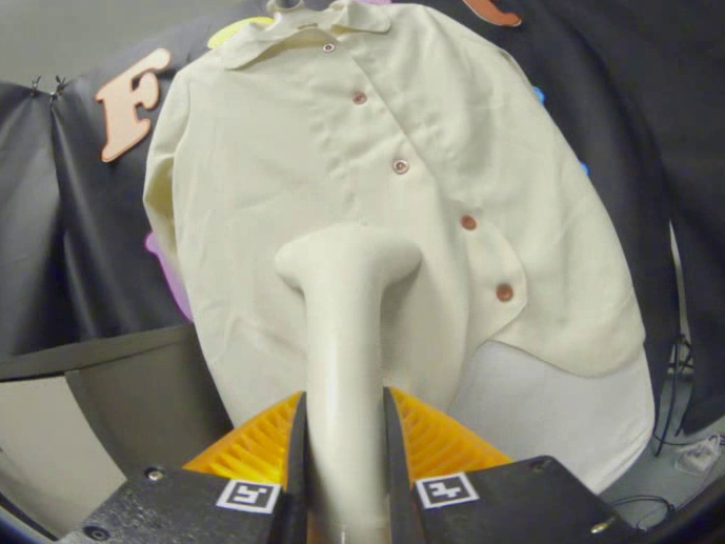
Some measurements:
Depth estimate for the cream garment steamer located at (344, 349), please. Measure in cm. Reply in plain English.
14.4 centimeters.
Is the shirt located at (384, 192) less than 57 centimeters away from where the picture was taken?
yes
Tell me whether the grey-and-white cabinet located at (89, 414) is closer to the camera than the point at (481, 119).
yes
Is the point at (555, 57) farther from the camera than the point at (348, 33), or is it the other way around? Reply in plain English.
The point at (555, 57).
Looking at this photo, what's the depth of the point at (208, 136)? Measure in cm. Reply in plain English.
The camera is 30.9 centimeters from the point at (208, 136).
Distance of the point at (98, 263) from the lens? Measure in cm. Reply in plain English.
Roughly 64.1 centimeters.
